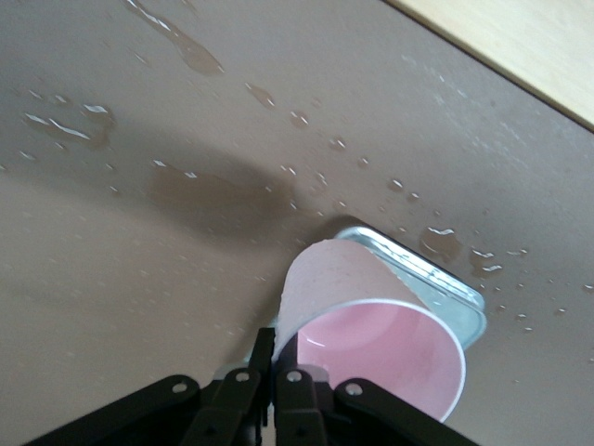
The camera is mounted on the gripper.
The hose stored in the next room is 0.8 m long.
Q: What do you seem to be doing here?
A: Handling a cup in a wet sink
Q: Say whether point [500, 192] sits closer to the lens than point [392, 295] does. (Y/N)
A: N
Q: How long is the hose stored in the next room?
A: The hose is 0.8 m long.
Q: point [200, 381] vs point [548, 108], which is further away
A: point [200, 381]
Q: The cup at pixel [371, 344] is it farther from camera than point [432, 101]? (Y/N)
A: N
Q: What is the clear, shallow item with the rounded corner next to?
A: The pink cup
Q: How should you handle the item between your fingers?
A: Grip its rim firmly but gently, since it may be wet and slippery.
